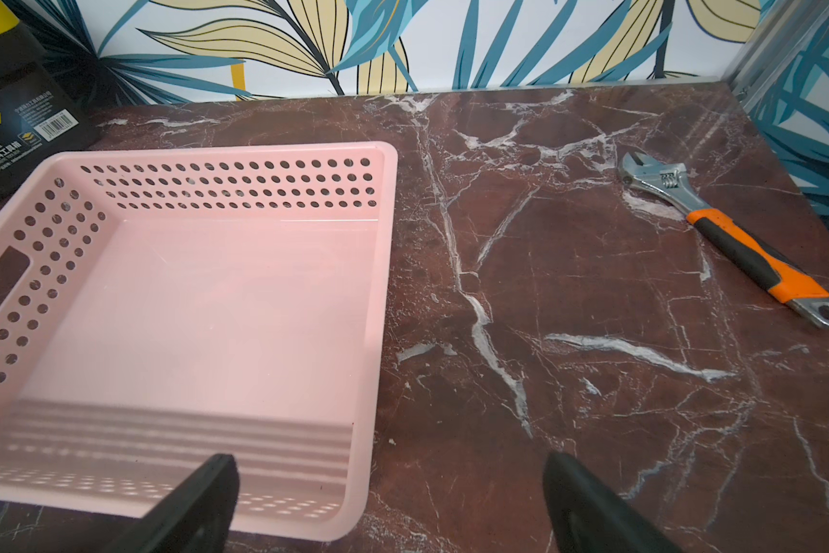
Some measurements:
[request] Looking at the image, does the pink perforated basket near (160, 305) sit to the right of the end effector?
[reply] no
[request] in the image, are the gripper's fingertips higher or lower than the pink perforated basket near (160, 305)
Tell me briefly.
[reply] The gripper's fingertips are lower in the image.
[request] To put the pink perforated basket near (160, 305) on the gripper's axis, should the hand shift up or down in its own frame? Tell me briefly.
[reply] The gripper should go down.
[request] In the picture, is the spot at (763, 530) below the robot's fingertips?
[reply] Yes.
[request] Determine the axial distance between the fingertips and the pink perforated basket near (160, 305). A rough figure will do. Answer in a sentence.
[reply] Moving straight along its axis, the tool tip reaches the level of the pink perforated basket near (160, 305) after 8 inches.
